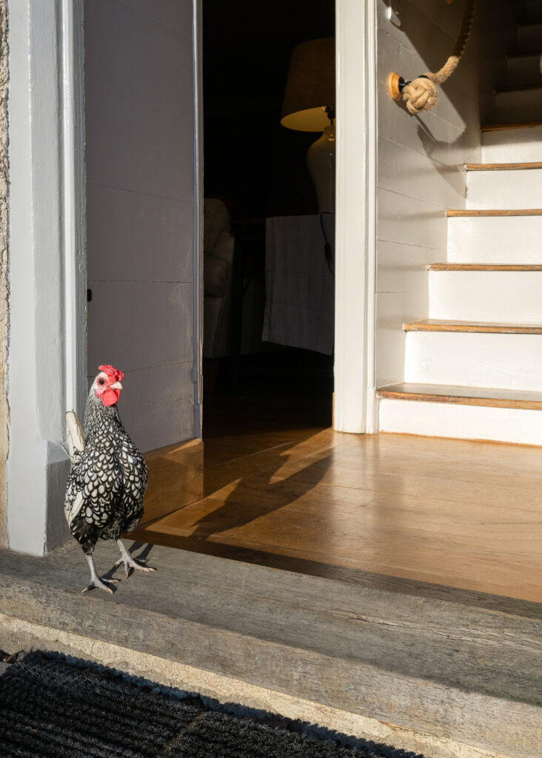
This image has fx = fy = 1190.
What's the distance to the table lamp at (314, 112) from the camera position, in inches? Somewhere near 162.2 in.
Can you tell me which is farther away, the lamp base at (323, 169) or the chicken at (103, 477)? The lamp base lies farther out.
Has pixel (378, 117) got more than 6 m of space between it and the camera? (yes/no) No.
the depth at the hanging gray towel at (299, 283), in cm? Roughly 391.4 cm.
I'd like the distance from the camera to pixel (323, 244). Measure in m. 3.874 m or so.
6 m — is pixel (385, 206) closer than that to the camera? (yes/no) Yes.
